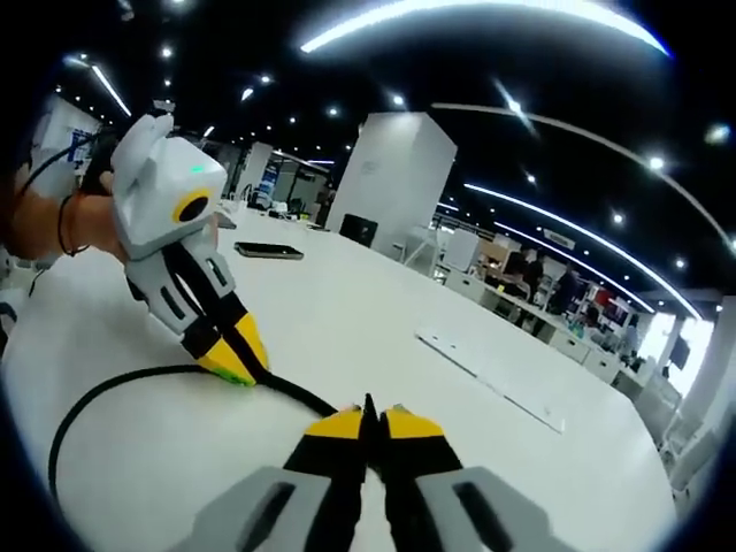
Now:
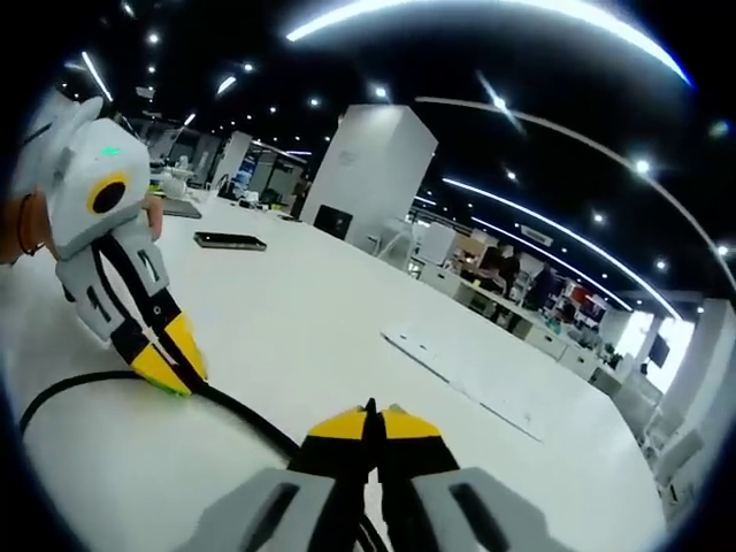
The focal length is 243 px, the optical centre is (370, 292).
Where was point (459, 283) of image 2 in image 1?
[484, 289]
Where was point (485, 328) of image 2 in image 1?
[509, 331]
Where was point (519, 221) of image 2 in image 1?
[541, 224]
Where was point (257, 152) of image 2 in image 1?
[278, 162]
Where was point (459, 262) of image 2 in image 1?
[483, 268]
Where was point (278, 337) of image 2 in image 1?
[326, 337]
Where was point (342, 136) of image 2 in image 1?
[363, 144]
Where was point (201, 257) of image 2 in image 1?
[245, 265]
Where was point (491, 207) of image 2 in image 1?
[513, 211]
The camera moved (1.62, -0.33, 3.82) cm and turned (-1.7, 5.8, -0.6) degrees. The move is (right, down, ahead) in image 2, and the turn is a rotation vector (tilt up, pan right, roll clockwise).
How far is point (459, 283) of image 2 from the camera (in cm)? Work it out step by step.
In image 1: (484, 289)
Lens distortion: too large to triangulate
Estimated depth ≈ 215.0 cm
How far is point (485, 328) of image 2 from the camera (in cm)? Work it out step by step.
In image 1: (509, 331)
Lens distortion: too large to triangulate
Estimated depth ≈ 67.8 cm
